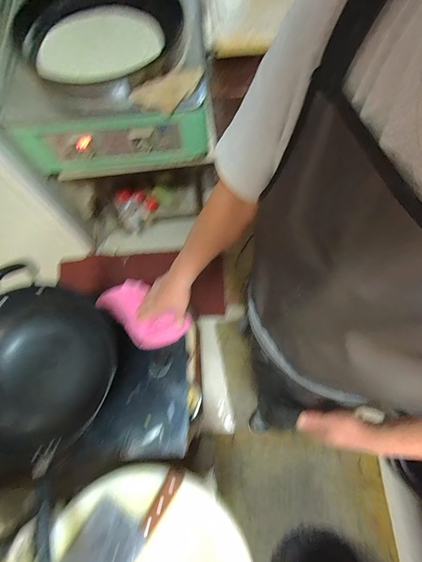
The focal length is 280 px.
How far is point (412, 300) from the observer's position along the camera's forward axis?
0.209 m

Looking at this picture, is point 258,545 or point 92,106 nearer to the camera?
point 92,106

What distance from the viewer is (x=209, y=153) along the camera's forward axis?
104.5cm

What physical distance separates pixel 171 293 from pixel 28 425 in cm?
38.6

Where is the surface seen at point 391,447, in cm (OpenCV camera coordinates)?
(27.6, 25.5, 42.1)

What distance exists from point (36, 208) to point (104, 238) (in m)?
0.396

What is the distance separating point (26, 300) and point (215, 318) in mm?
945

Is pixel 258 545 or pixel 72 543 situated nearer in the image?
pixel 72 543

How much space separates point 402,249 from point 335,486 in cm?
149.5

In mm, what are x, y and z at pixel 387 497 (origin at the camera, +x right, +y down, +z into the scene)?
(769, 946, 1199)

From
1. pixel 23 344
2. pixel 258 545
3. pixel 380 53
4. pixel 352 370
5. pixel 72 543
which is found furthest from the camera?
pixel 258 545

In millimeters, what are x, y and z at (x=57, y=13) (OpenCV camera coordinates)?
(-519, -899, 972)

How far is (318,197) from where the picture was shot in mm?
248

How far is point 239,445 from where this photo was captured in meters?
1.234

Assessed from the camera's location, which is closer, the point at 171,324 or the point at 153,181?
the point at 171,324

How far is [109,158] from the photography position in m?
1.001

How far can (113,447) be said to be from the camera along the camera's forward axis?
61.0 cm

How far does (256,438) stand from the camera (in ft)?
4.107

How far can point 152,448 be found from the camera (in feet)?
2.019

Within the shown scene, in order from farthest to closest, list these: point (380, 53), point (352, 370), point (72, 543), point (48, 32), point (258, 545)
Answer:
point (258, 545) > point (48, 32) > point (72, 543) > point (352, 370) > point (380, 53)

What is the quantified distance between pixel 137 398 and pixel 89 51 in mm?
993

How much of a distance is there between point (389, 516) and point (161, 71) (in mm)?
1900

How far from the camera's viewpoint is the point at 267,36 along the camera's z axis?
0.998 meters
